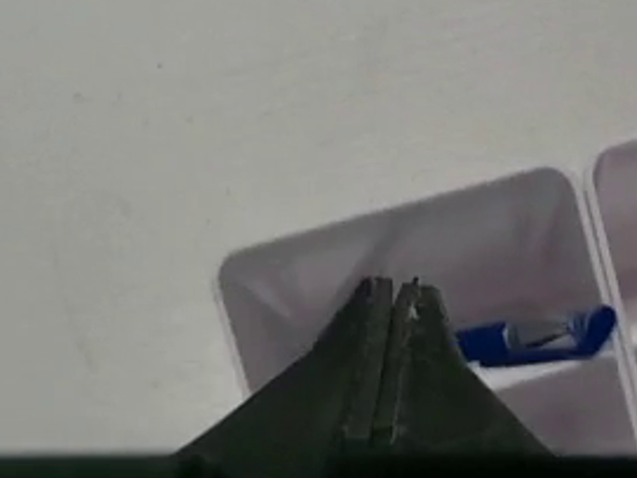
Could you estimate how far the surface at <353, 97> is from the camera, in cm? 39.0
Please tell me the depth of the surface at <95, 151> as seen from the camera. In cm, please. 40.5
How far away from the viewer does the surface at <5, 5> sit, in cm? 43.6
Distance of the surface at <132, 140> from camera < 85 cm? Yes
